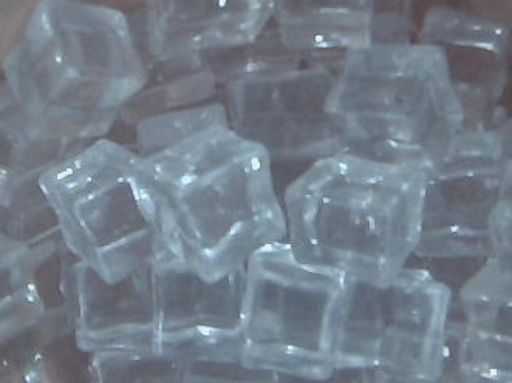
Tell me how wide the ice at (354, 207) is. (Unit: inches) About 1.2 inches
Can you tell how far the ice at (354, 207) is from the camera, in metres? About 0.156 metres
